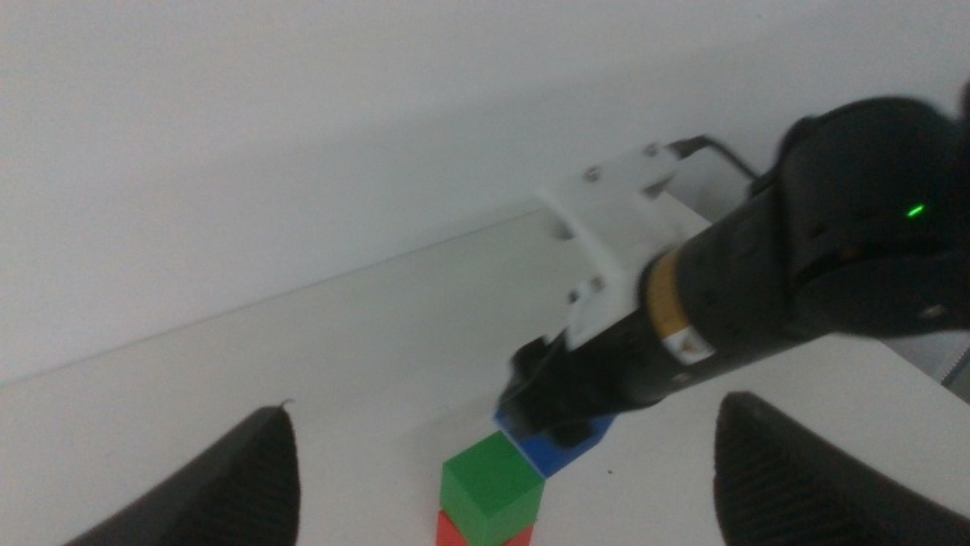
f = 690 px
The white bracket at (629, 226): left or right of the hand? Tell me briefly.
Right for the white bracket at (629, 226).

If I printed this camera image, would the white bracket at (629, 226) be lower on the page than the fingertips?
No.

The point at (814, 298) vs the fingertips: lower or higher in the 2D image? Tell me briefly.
The point at (814, 298) is higher in the 2D image.

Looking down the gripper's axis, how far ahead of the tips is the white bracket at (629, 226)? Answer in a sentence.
It's 18.0 cm.

